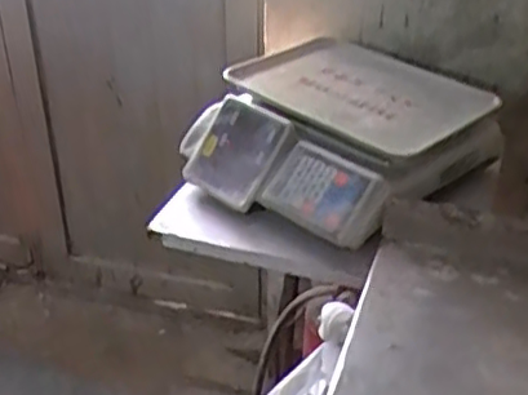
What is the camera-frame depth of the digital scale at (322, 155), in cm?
105.9
